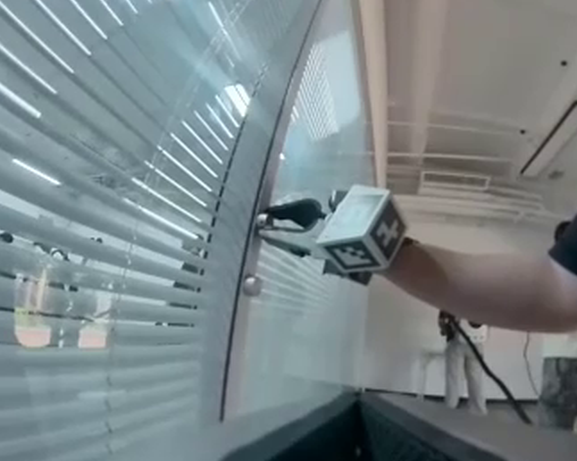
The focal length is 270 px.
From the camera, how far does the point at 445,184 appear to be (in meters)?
3.604

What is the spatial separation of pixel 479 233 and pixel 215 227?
4241 millimetres

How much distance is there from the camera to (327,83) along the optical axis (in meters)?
0.807

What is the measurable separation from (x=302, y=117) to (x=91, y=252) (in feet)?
1.782

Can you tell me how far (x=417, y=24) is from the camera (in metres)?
2.101

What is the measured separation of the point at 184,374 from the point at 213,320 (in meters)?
0.080

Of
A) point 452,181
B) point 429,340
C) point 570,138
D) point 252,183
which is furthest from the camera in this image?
point 452,181

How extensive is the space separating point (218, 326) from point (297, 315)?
1.021 feet

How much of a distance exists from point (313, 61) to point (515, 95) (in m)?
3.154

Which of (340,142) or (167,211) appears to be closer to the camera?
(167,211)

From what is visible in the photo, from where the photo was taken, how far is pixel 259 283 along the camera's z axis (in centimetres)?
39.7

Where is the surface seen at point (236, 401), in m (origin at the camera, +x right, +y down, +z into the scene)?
(-0.083, 0.244, 0.349)

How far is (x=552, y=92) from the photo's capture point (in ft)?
6.500

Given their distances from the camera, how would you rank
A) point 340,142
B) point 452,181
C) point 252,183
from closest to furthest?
point 252,183 → point 340,142 → point 452,181

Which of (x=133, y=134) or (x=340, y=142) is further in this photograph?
(x=340, y=142)

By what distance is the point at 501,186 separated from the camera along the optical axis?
3.333 m

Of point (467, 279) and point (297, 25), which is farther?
point (297, 25)

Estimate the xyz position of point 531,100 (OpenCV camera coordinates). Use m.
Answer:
(2.691, -1.617, 2.223)

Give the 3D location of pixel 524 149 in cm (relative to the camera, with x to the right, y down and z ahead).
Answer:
(317.4, -124.3, 282.5)

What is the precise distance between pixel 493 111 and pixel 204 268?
3.722 meters

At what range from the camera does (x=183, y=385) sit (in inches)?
11.55

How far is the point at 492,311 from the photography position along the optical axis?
0.265m

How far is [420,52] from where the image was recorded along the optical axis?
2.353 metres
